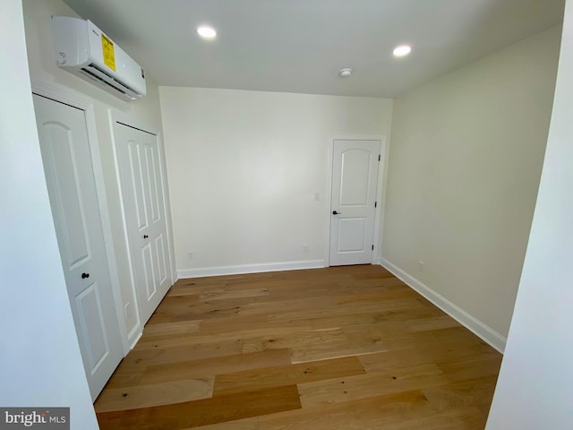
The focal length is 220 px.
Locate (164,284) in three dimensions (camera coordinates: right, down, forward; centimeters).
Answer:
(-153, 87, 274)

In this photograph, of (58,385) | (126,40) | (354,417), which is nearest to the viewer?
(58,385)

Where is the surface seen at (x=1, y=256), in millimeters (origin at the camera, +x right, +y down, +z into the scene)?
(-777, 114, 597)

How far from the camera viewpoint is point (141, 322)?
7.06 ft

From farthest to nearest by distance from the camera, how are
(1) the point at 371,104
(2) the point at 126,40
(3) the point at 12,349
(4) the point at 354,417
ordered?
(1) the point at 371,104
(2) the point at 126,40
(4) the point at 354,417
(3) the point at 12,349

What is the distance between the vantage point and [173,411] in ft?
4.73

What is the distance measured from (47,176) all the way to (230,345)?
70.8 inches

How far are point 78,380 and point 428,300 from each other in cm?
313

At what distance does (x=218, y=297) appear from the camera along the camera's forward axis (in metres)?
2.74

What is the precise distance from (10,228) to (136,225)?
161 centimetres

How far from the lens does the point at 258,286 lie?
3008 mm

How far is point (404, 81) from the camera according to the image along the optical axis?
2.57 meters

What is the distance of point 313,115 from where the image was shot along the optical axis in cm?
311

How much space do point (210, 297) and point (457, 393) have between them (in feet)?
8.13

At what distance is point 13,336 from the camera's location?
0.63 meters

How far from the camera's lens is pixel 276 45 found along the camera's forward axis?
180cm

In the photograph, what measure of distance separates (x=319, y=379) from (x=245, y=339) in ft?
2.49

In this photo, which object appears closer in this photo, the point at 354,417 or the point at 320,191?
the point at 354,417

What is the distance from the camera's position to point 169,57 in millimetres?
2012

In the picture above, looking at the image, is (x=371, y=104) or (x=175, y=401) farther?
(x=371, y=104)

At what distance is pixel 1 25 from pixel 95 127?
1.07 metres

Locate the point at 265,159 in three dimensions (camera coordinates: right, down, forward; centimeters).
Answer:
(-30, -78, 312)

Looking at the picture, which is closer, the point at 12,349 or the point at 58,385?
the point at 12,349
